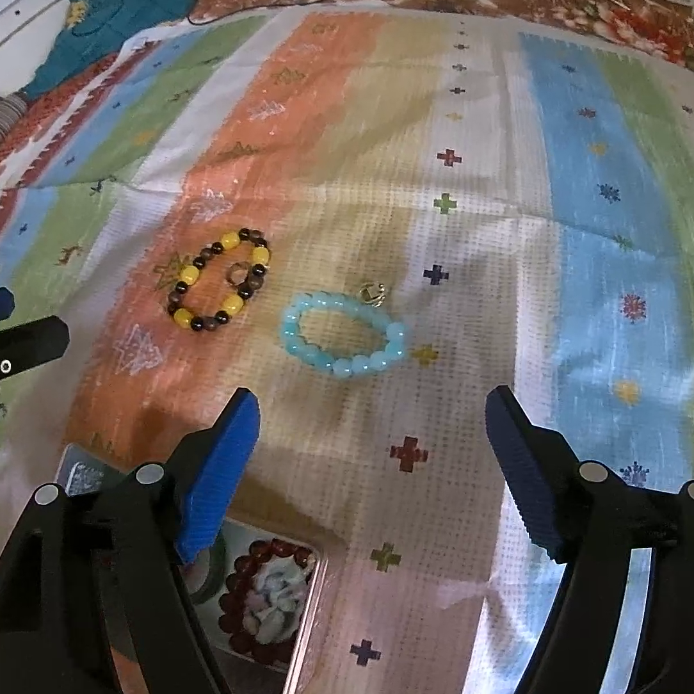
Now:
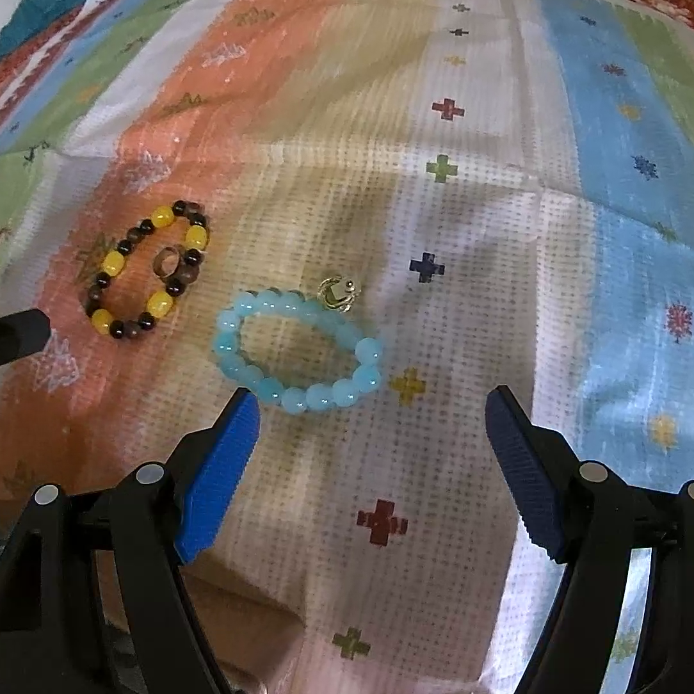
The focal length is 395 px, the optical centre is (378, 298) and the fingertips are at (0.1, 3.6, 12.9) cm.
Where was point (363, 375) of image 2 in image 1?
[392, 348]
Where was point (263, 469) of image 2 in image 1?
[318, 419]
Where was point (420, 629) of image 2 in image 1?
[440, 538]
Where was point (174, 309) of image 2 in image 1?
[244, 308]
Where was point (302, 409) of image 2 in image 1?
[348, 374]
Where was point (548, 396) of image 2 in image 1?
[527, 361]
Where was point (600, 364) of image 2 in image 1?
[568, 339]
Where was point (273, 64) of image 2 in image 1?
[308, 120]
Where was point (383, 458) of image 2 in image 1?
[408, 406]
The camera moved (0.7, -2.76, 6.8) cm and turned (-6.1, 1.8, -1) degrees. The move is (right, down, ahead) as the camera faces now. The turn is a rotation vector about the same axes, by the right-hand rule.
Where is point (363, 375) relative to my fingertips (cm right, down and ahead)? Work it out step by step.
Match in image 1: (392, 348)
Lens distortion: small
With the camera's turn undone = (392, 348) rotated by (6.1, -1.8, 1) degrees = (379, 306)
Shift in y = 306 - 375 = -69 px
Pixels from centre = 306 - 298 = 8 px
Depth = (focal length × move down - pixels from centre × move ahead) / shift = (395 × (-2.76) - 8 × 6.8) / (-69) = (-1090.2 - 54.4) / (-69) = -1144.6 / (-69) = 16.6 cm
Right of the camera = (x - centre x) × depth / focal length = (363 - 378) × 16.6 / 395 = -0.6 cm
Down from the camera = (y - centre y) × depth / focal length = (375 - 298) × 16.6 / 395 = 3.2 cm
Offset = (right, down, depth) - fingertips = (-0.6, 3.2, 16.6) - (0.1, 3.6, 12.9) = (-0.7, -0.4, 3.7) cm
Between the fingers? no
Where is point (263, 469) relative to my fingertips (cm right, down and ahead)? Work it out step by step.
Match in image 1: (318, 419)
Lens distortion: too large to triangulate
Estimated depth ≈ 15.0 cm
Right of the camera ≈ -4.8 cm
Down from the camera ≈ 7.2 cm
Offset = (right, down, depth) - fingertips = (-4.8, 7.2, 15.0) - (0.1, 3.6, 12.9) = (-4.9, 3.6, 2.1) cm
Between the fingers? no
